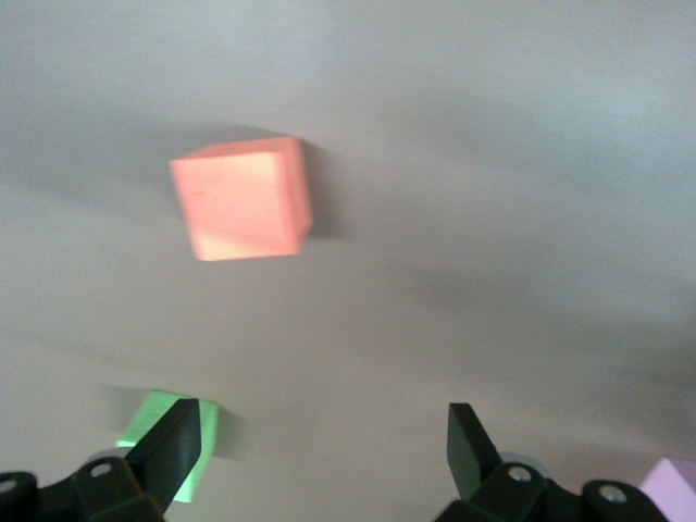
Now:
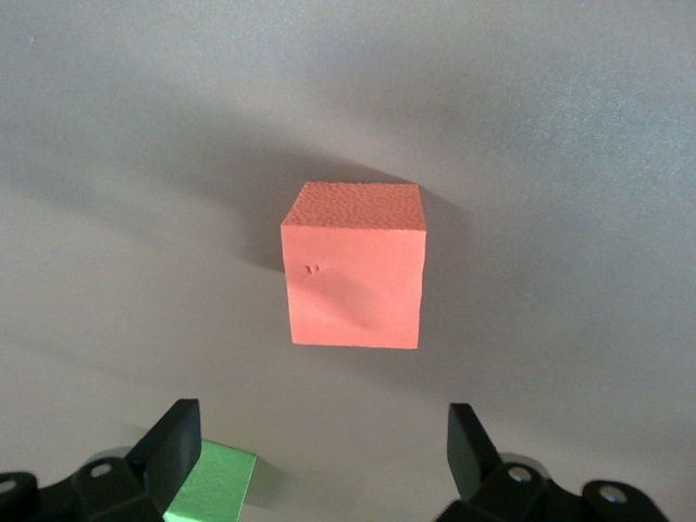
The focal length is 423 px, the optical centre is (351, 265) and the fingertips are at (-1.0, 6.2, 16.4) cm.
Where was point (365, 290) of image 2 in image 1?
[245, 206]
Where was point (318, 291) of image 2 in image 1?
[211, 212]
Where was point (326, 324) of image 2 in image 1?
[224, 240]
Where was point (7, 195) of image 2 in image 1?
out of view
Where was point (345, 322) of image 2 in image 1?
[237, 236]
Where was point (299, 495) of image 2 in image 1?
[262, 442]
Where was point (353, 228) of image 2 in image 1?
[226, 157]
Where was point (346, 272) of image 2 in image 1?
[228, 193]
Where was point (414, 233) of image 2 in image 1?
[271, 154]
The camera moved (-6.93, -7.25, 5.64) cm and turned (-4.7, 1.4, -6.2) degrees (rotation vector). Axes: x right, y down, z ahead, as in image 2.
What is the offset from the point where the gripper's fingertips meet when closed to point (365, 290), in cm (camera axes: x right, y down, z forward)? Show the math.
Match in image 1: (245, 206)
Lens distortion: small
Corrected for the turn = (245, 206) rotated by (4.7, -1.4, 6.2) degrees = (241, 158)
Shift in y = 158 - 290 = -132 px
Pixels from centre = 158 - 265 = -107 px
Depth = (focal length · move down - pixels from centre · move ahead) / shift = (423 · (-7.25) - (-107) · 5.64) / (-132) = (-3066.75 - (-603.48)) / (-132) = -2463.27 / (-132) = 18.7 cm
Right of the camera = (x - centre x) · depth / focal length = (365 - 351) · 18.7 / 423 = 0.6 cm
Down from the camera = (y - centre y) · depth / focal length = (290 - 265) · 18.7 / 423 = 1.1 cm
From the fingertips = (right, down, depth) - fingertips = (0.6, 1.1, 18.7) - (-1.0, 6.2, 16.4) = (1.6, -5.1, 2.3) cm
Between the fingers? no
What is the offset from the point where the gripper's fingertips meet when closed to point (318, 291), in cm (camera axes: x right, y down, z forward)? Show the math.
Match in image 1: (211, 212)
Lens distortion: small
Corrected for the turn = (211, 212) rotated by (4.7, -1.4, 6.2) degrees = (206, 160)
Shift in y = 160 - 291 = -131 px
Pixels from centre = 160 - 265 = -105 px
Depth = (focal length · move down - pixels from centre · move ahead) / shift = (423 · (-7.25) - (-105) · 5.64) / (-131) = (-3066.75 - (-592.2)) / (-131) = -2474.55 / (-131) = 18.9 cm
Right of the camera = (x - centre x) · depth / focal length = (318 - 351) · 18.9 / 423 = -1.5 cm
Down from the camera = (y - centre y) · depth / focal length = (291 - 265) · 18.9 / 423 = 1.2 cm
From the fingertips = (right, down, depth) - fingertips = (-1.5, 1.2, 18.9) - (-1.0, 6.2, 16.4) = (-0.5, -5.0, 2.5) cm
Between the fingers? no
